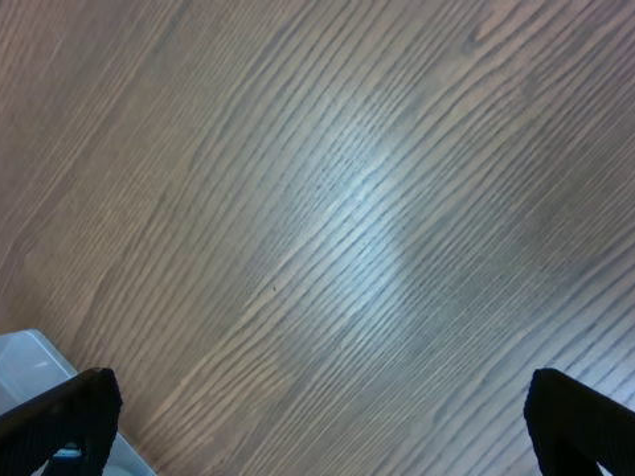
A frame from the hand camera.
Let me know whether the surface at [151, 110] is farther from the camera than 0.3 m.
Yes

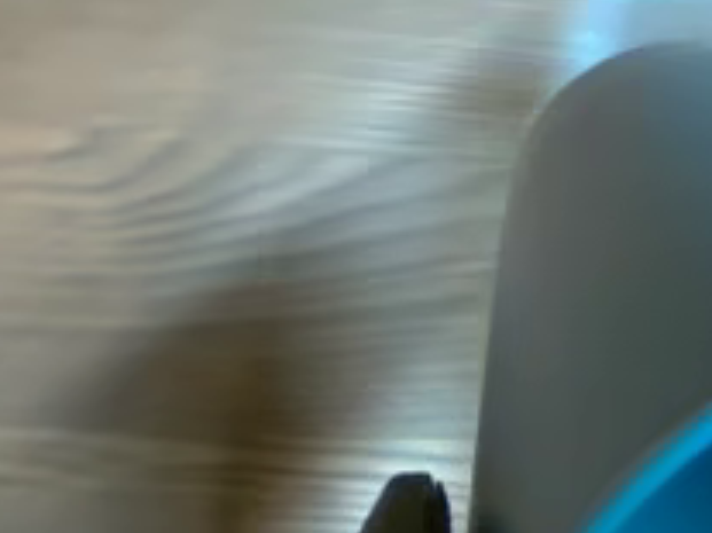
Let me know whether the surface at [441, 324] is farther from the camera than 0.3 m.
Yes

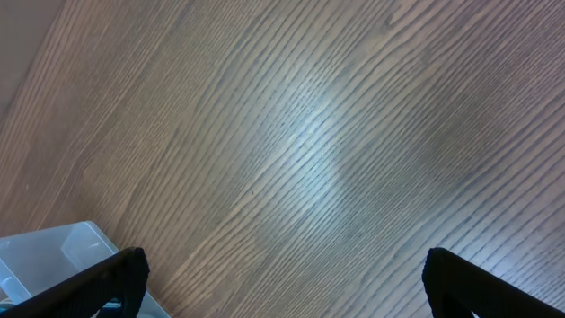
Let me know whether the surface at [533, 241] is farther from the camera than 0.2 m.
Yes

